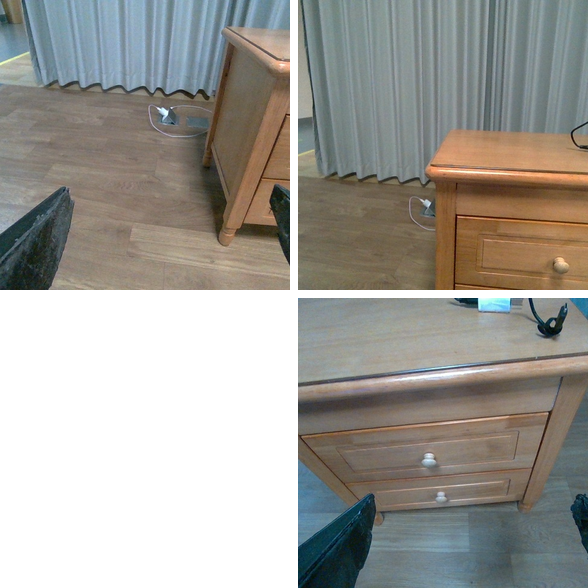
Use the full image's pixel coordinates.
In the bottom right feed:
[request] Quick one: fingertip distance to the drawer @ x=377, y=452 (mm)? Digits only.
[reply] 327
